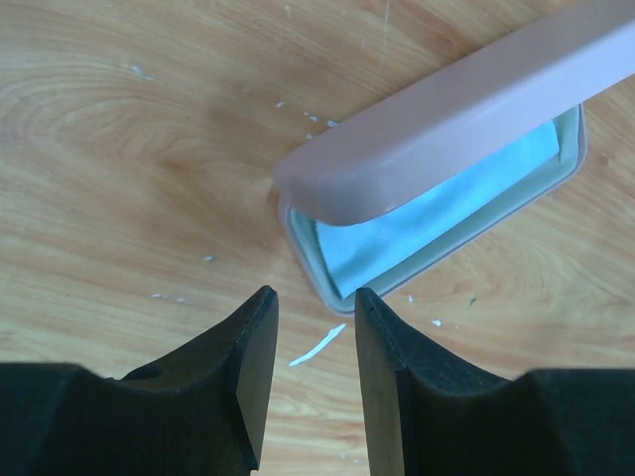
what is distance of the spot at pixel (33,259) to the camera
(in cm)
It's about 16 centimeters away.
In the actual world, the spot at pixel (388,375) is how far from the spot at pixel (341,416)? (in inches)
Best guess: 7 inches.
